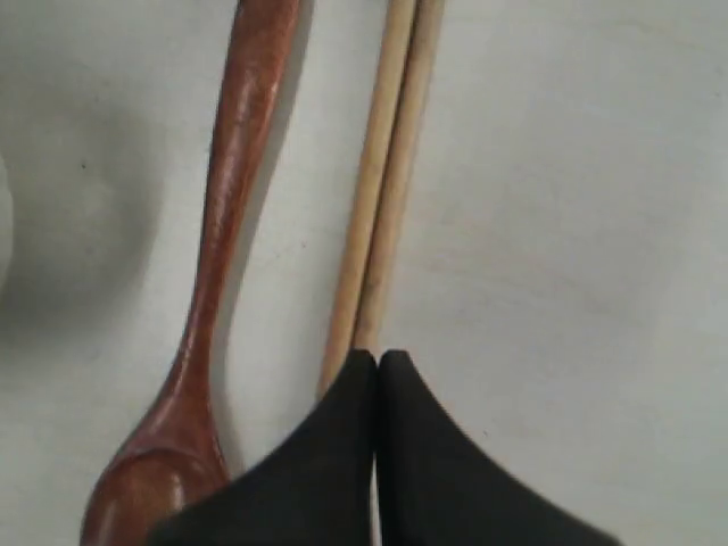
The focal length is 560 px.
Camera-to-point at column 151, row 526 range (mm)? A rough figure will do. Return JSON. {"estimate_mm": 152}
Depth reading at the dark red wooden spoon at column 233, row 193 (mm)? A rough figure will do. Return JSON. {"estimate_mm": 142}
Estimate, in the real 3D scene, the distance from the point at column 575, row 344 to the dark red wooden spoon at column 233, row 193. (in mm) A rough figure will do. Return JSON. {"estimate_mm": 101}
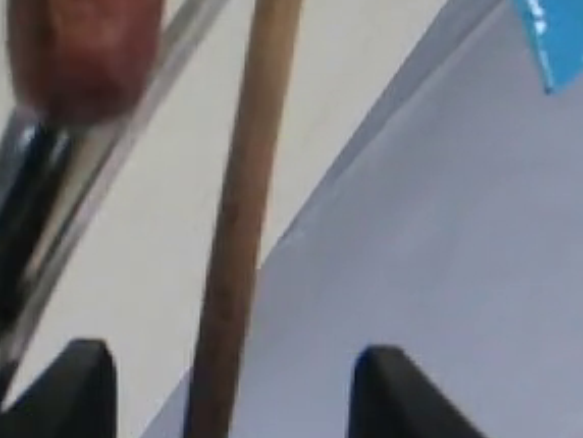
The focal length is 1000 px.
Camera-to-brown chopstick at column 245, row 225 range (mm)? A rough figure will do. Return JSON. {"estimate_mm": 119}
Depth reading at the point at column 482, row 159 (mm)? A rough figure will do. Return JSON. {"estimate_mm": 710}
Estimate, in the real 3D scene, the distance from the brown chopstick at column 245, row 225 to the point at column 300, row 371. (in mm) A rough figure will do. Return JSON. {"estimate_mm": 689}
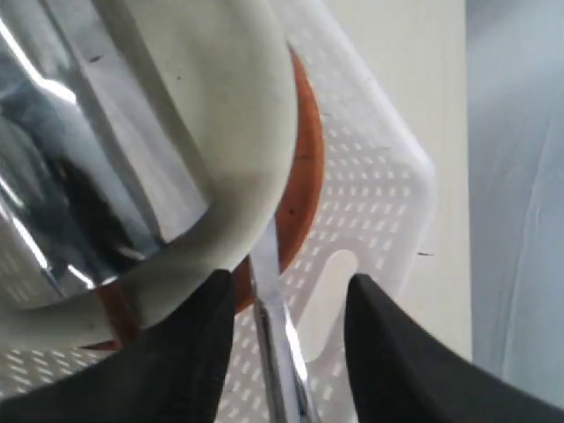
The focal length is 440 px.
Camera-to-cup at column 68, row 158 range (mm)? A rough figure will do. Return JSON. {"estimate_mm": 98}
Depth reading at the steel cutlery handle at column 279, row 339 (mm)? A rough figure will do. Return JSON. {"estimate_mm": 150}
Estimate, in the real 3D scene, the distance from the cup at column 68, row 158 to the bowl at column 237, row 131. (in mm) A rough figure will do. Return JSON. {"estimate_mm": 63}
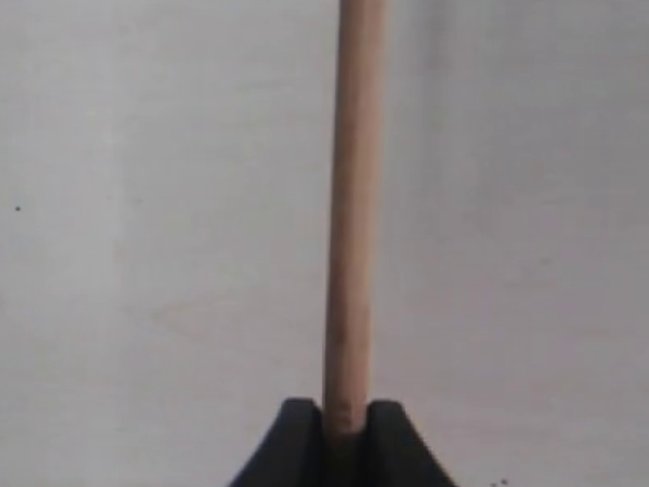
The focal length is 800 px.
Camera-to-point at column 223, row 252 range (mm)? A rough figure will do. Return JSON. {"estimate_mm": 182}
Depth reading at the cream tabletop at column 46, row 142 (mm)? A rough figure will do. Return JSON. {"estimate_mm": 174}
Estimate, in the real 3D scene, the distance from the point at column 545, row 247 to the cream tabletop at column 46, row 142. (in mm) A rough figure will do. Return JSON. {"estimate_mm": 112}
